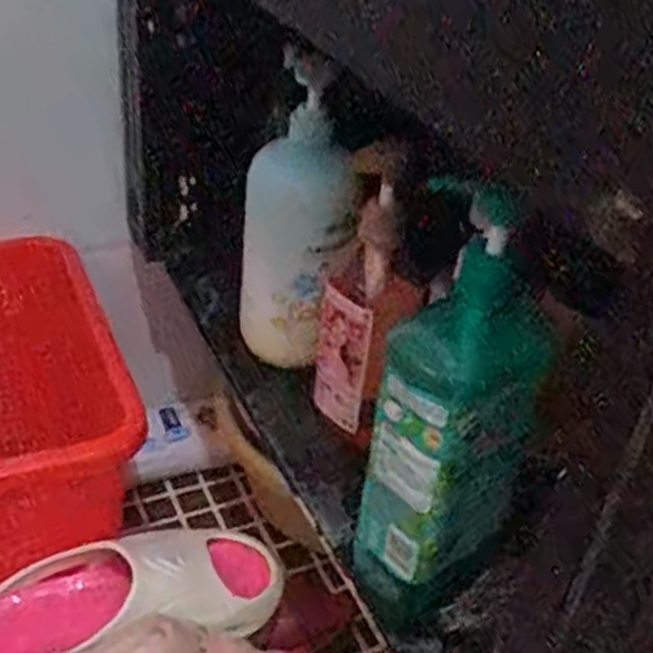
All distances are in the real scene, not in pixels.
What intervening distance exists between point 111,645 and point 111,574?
0.094m

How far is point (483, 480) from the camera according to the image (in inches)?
19.18

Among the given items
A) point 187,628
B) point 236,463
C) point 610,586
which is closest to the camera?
point 610,586

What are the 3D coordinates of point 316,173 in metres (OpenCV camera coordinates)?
(-0.008, -0.121, 0.661)

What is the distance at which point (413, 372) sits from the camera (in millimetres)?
458

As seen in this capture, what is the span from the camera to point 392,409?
47.2cm

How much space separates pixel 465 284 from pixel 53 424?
35.2 centimetres

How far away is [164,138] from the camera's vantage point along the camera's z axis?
776mm

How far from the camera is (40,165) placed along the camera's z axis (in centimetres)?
75.0

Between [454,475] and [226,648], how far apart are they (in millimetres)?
313

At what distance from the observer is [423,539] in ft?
1.629

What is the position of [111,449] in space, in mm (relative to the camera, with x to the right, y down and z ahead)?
(-177, 101, 683)

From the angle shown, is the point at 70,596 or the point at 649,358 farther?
the point at 70,596

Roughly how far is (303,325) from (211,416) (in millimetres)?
409

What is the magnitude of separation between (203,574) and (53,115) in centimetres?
38.8

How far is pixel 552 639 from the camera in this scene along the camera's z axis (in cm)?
53.6

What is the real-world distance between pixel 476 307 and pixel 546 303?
37 mm

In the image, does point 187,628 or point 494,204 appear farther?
point 187,628

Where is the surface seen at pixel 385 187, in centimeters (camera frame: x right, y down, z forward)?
(4.1, -9.6, 57.5)

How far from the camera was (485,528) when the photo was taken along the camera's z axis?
1.651 feet

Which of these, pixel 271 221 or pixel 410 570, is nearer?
pixel 410 570

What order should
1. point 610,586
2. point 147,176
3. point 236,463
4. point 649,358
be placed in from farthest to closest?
1. point 236,463
2. point 147,176
3. point 610,586
4. point 649,358

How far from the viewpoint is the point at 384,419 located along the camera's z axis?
48.0 centimetres
